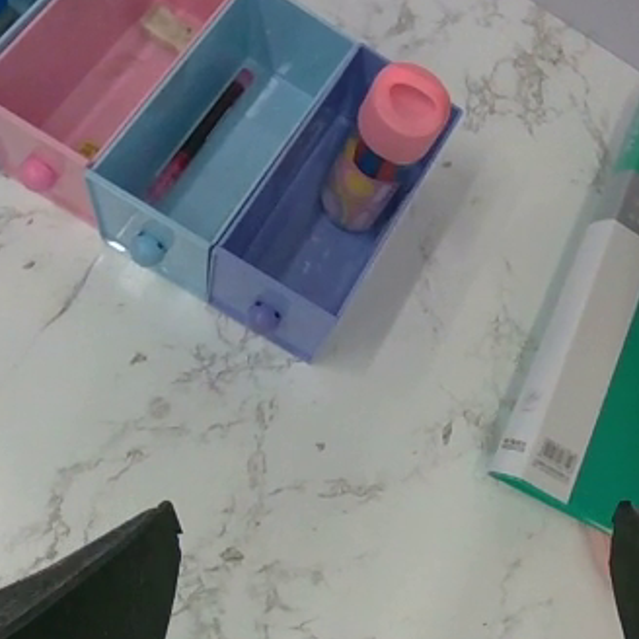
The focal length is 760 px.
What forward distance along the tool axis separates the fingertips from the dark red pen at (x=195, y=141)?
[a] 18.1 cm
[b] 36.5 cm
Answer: [b] 36.5 cm
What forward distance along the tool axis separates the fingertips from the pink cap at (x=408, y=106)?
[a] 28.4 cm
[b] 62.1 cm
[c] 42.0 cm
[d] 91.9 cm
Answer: [a] 28.4 cm
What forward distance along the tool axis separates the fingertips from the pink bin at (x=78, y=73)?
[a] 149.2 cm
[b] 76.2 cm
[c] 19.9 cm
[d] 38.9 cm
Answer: [d] 38.9 cm
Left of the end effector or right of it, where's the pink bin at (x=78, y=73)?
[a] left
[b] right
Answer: [a] left
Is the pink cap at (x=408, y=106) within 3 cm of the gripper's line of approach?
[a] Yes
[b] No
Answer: [b] No
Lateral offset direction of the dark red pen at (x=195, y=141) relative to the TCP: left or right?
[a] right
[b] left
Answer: [b] left
